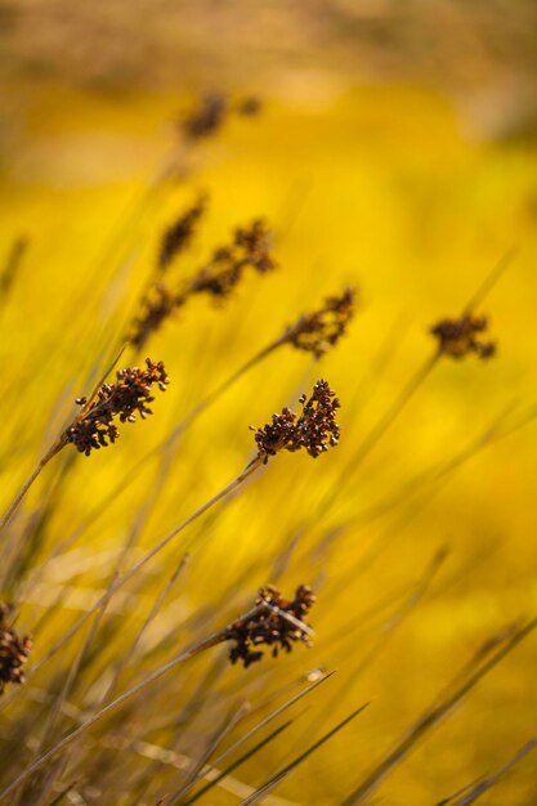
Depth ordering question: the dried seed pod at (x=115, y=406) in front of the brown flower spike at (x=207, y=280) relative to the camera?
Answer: Yes.
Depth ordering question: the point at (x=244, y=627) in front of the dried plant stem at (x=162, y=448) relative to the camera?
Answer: Yes.
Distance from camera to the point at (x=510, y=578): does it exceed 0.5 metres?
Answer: Yes.
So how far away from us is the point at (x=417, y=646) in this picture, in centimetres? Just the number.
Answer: 66.4
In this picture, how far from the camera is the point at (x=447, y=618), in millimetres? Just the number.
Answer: 681
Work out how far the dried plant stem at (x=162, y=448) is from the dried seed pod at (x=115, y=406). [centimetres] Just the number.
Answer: 13.7
